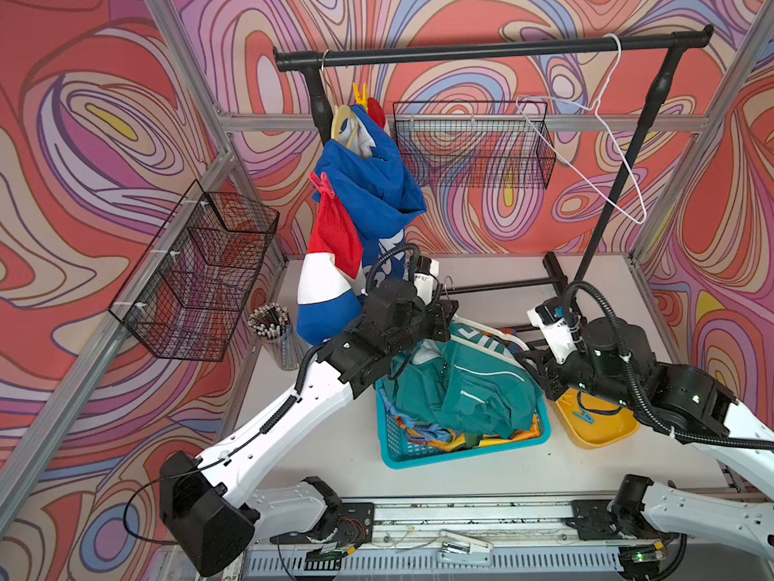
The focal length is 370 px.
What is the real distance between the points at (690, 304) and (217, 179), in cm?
123.8
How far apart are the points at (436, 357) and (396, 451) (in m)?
0.22
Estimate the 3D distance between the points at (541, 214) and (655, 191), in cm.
32.5
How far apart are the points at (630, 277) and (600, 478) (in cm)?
63.4
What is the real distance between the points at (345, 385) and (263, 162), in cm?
78.1
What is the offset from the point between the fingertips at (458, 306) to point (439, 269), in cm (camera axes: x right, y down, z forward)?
-3.7, -6.7, -7.1
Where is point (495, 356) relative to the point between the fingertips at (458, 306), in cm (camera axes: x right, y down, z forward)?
6.8, 9.3, -2.7
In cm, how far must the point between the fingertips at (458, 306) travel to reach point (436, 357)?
15.1
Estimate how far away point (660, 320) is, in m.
1.12
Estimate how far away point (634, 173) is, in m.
1.04
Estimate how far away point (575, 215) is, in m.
1.15
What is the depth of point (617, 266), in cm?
123.3
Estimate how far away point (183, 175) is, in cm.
80.6
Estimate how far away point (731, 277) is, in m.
0.85
